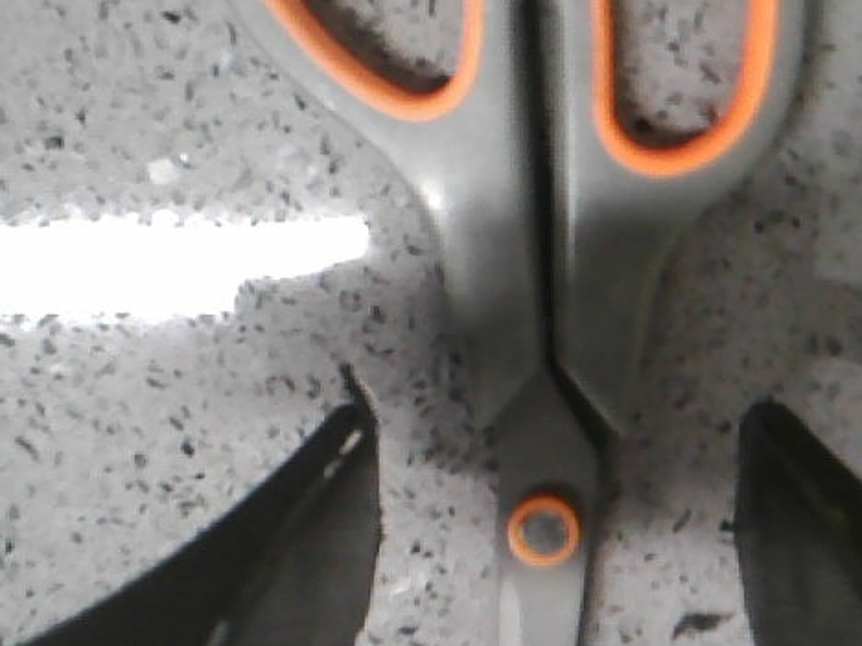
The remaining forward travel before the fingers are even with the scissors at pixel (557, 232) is 0.019 metres.
